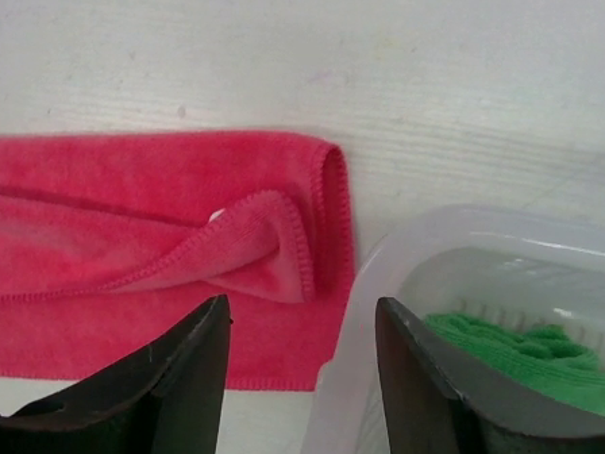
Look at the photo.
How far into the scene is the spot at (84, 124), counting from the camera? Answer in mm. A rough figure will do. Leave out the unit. 294
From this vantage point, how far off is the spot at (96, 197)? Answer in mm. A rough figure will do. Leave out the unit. 288
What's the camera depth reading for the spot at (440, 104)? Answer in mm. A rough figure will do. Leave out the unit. 260
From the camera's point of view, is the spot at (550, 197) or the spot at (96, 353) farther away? spot at (96, 353)
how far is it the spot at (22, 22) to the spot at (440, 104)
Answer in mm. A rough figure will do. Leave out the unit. 232
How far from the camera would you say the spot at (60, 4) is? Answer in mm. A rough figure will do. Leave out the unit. 292
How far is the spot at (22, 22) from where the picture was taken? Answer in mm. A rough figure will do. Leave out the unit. 296
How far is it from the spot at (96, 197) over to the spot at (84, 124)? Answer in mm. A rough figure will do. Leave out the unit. 42
